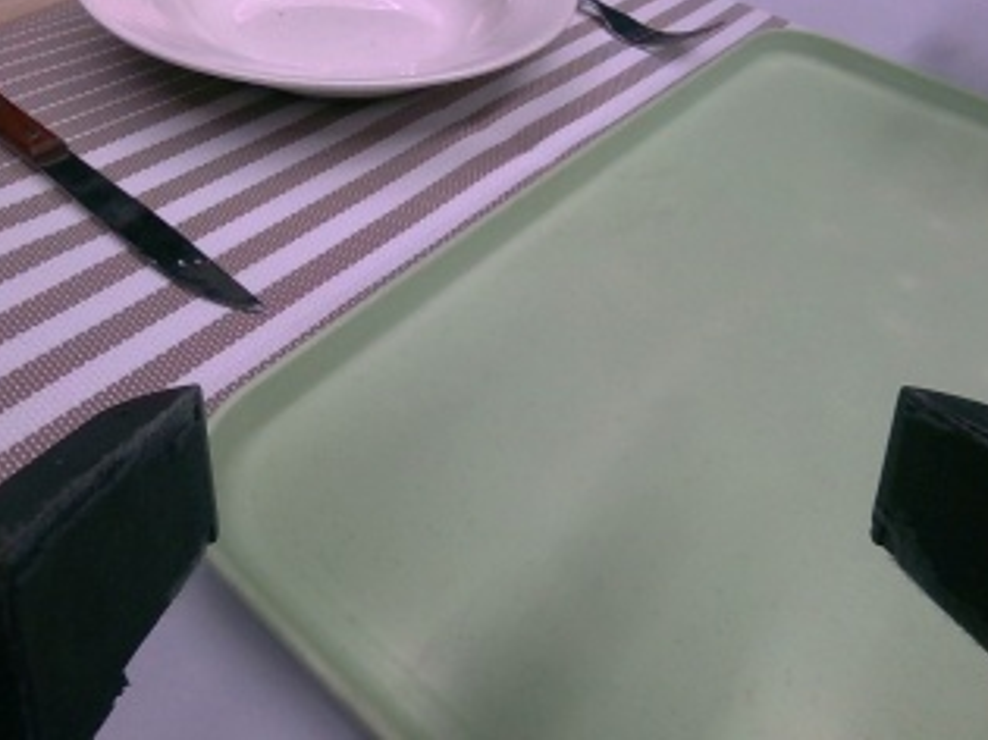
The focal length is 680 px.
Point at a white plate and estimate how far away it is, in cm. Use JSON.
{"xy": [308, 42], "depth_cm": 30.1}
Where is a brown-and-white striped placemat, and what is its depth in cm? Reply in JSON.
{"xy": [1, 324], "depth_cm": 19.6}
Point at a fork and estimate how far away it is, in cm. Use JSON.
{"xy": [622, 26], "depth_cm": 36.2}
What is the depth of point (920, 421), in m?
0.079
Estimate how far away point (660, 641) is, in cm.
15.6
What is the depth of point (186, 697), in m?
0.141
